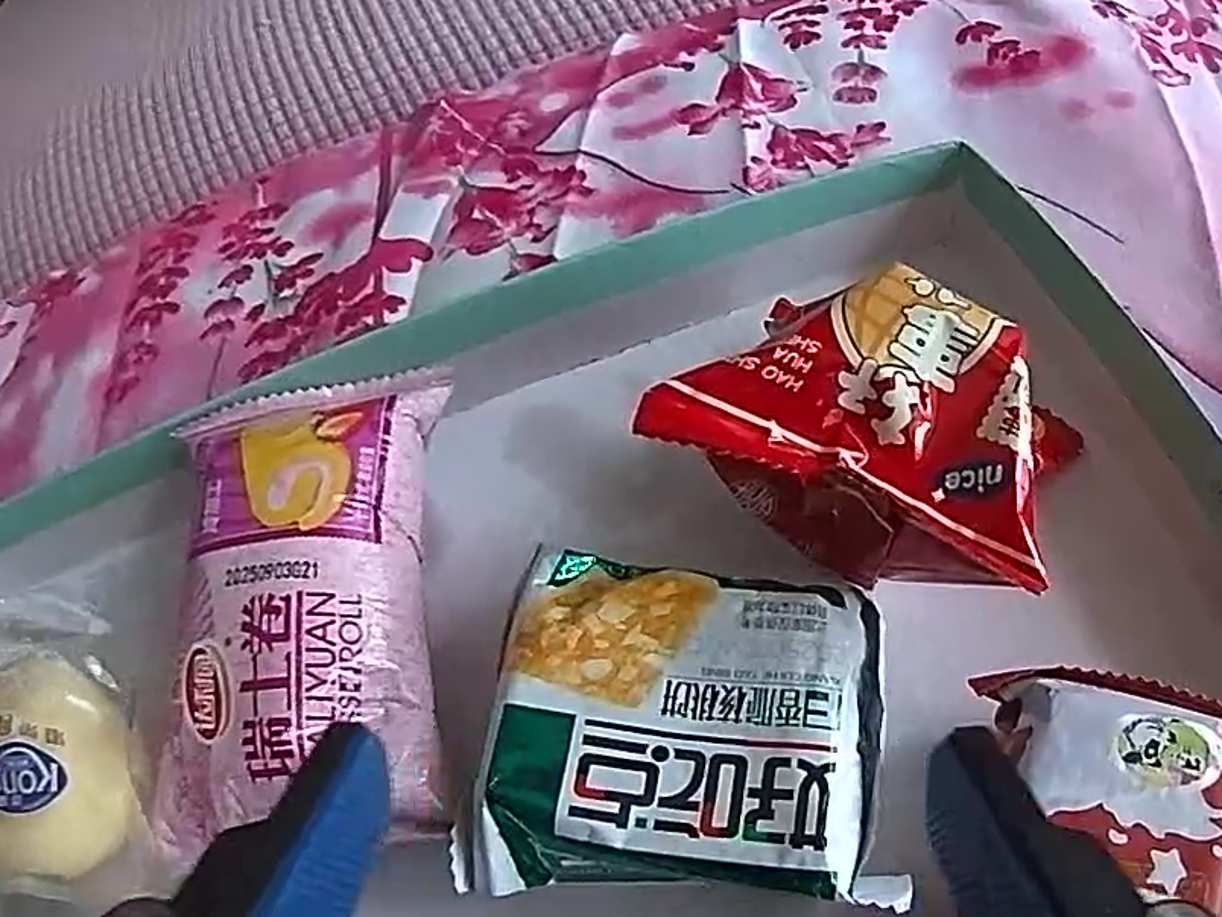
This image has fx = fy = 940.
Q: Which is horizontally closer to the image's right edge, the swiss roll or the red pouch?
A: the red pouch
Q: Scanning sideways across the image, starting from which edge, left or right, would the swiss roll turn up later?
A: right
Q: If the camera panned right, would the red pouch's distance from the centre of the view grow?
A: no
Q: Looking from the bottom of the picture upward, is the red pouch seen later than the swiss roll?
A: yes
